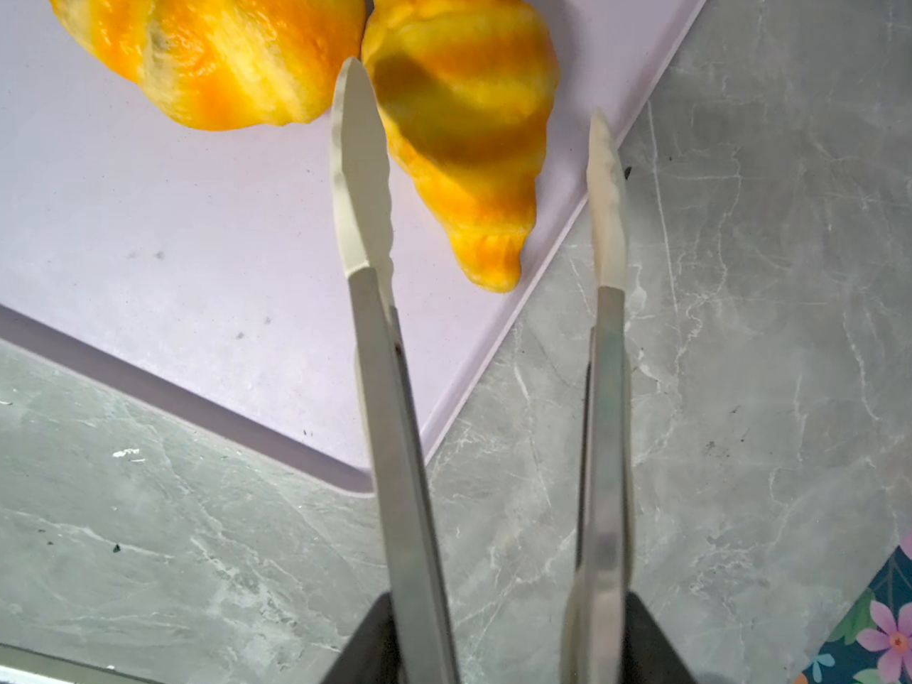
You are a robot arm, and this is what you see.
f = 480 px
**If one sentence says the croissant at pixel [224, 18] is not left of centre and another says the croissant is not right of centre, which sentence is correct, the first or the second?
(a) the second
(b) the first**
(a)

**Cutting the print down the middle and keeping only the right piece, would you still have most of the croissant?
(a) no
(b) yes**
(a)

